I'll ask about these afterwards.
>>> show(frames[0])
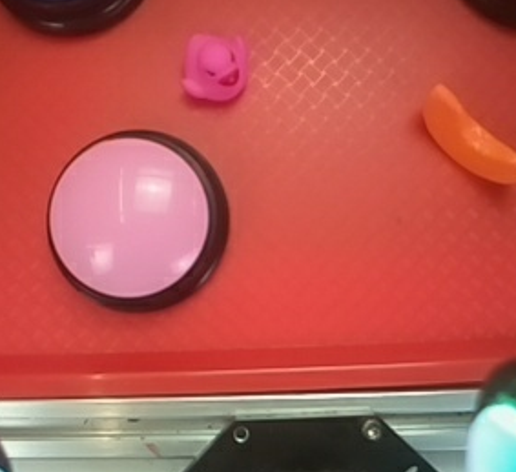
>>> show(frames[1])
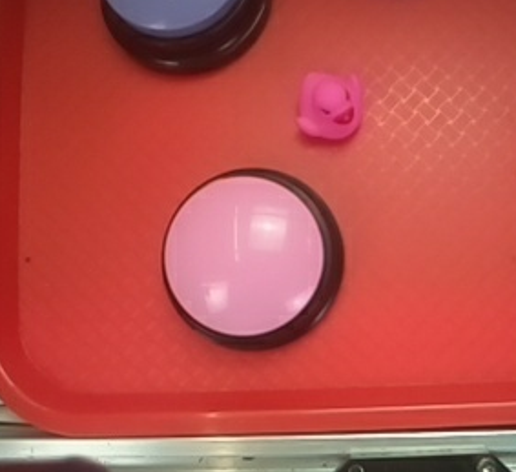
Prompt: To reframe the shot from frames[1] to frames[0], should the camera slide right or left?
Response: right

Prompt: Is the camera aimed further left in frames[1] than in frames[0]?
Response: yes

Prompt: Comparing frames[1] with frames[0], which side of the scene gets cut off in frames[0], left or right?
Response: left

